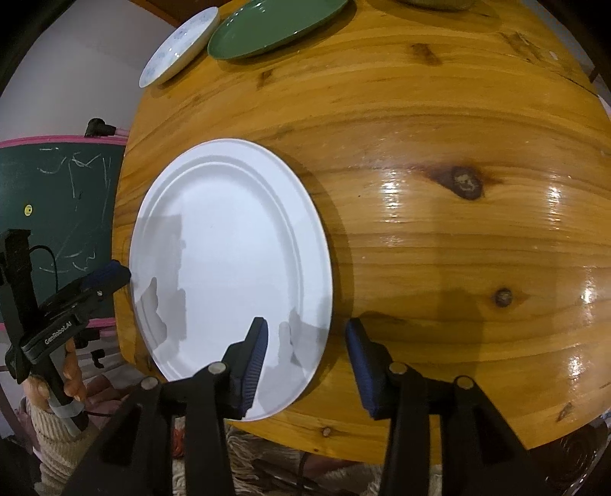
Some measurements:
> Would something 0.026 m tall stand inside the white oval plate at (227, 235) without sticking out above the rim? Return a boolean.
False
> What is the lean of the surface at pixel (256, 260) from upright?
~89 deg.
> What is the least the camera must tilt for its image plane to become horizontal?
~23 deg.
